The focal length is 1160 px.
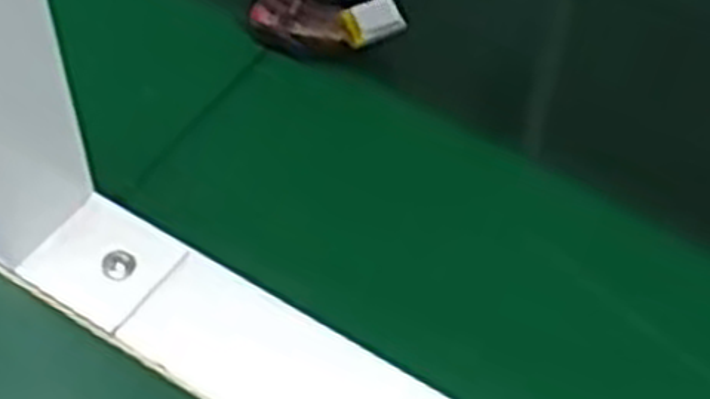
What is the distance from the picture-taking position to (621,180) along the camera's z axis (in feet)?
3.48

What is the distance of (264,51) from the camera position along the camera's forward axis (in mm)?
428

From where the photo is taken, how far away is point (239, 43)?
42.5cm

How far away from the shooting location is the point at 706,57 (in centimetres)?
101.8

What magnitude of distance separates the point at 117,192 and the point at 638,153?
2.464ft

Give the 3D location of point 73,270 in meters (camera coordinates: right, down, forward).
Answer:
(-0.088, 0.022, 0.359)

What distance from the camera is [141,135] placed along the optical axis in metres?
0.40

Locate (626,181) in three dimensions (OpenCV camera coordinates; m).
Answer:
(0.245, -0.016, 1.061)

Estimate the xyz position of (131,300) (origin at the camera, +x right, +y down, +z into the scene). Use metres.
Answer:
(-0.069, 0.031, 0.356)

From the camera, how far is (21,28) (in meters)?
0.31

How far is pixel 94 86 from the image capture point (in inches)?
15.66

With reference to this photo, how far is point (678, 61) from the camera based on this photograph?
3.366ft

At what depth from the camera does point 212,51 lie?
1.381ft
